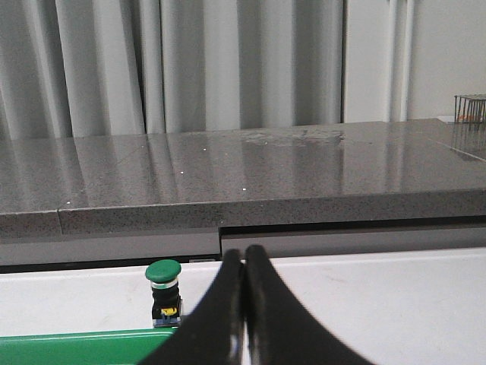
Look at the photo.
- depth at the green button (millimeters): 402
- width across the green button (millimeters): 37
